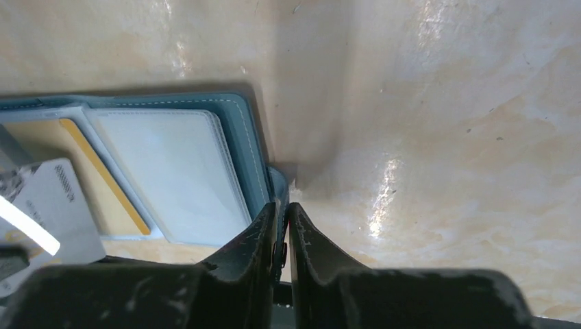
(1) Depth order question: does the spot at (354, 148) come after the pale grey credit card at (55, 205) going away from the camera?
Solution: No
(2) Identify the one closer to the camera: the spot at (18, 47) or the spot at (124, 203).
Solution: spot at (18, 47)
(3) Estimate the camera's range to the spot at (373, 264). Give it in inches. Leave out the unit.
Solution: 7.4
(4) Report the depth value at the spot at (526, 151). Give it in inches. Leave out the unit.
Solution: 4.7
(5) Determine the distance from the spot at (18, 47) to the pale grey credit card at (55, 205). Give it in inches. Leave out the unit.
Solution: 3.0
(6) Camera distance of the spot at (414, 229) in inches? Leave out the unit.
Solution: 6.3
